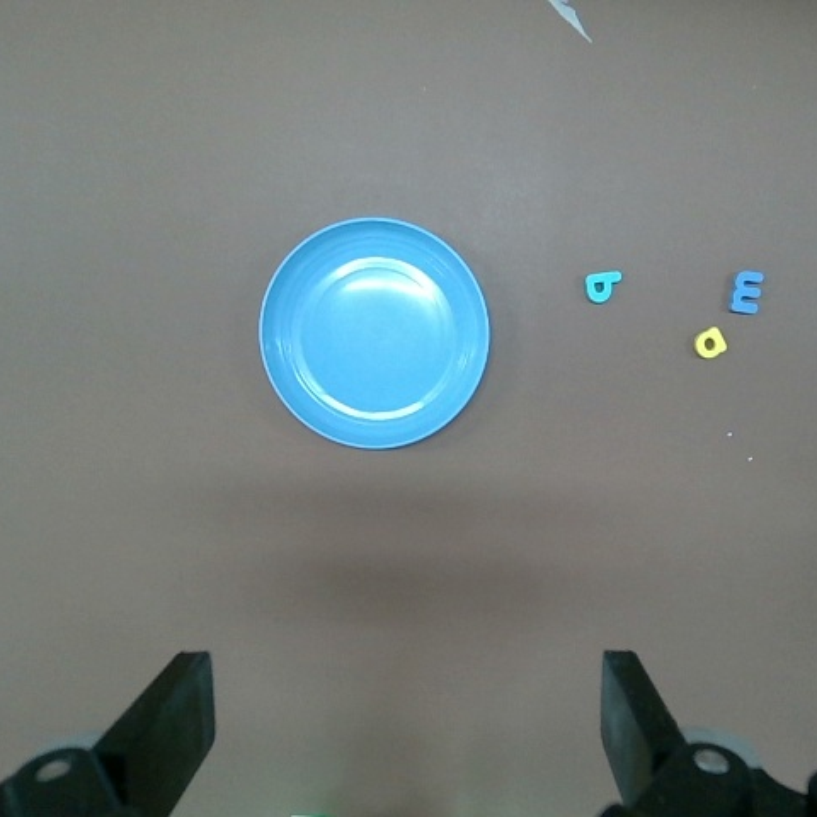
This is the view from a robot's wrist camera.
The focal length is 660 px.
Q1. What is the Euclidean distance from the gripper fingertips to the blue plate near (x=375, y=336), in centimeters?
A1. My estimate: 44.5 centimeters.

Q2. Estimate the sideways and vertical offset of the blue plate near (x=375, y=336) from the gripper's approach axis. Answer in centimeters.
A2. You'd move 5.8 centimeters left and 9.5 centimeters up.

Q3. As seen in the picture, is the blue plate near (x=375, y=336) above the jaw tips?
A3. Yes.

